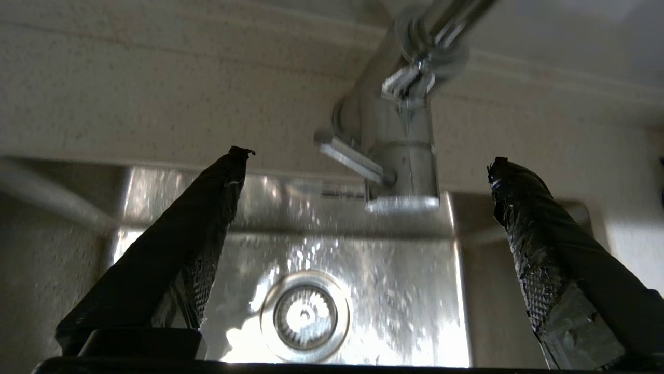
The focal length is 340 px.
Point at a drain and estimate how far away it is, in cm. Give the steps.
Position in the image: (305, 317)
Edge pixels: (261, 316), (348, 316)
Size in pixels = 348 - 261 = 87 px
Actual size ≈ 11.4 cm
Depth = focal length · actual size / size in pixels = 340 · 11.4 / 87 = 44.6 cm
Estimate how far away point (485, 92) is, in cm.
30.6
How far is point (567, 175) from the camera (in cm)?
32.7
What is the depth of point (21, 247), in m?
0.244
